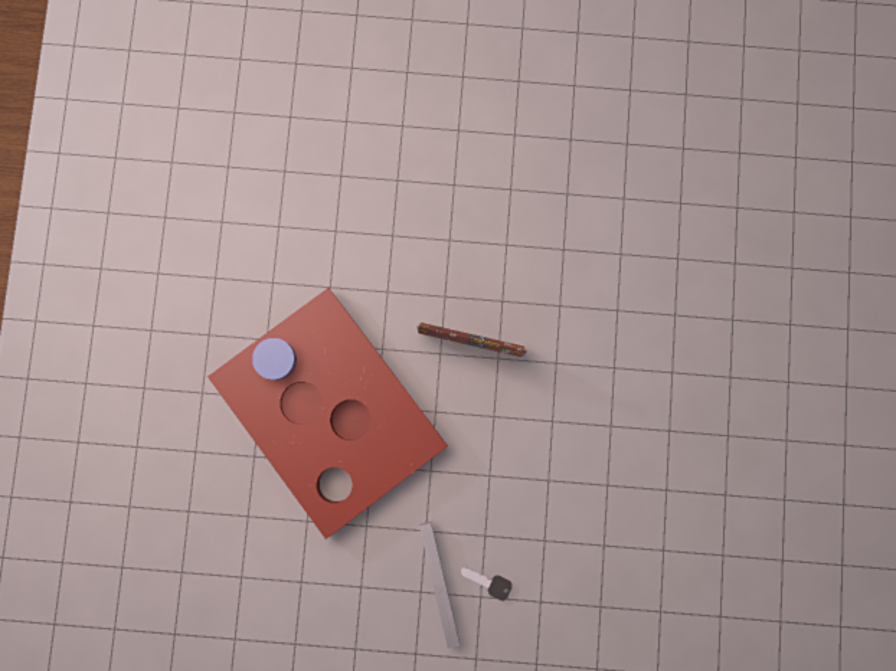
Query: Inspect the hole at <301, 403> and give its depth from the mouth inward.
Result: 7 millimetres
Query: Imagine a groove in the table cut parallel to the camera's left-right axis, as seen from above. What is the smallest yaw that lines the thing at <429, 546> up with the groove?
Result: 76°
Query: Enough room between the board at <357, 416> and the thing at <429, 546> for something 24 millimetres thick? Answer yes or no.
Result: yes
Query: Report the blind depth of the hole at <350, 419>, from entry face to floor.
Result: 14 millimetres
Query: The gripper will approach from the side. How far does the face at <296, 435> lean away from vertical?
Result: 90°
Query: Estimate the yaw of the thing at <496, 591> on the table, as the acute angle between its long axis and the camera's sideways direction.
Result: 25°
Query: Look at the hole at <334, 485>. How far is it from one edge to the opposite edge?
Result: 32 millimetres
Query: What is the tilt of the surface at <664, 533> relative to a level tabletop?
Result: 0°
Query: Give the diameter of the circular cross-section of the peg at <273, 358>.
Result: 37 millimetres
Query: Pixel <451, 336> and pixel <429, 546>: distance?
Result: 191 millimetres
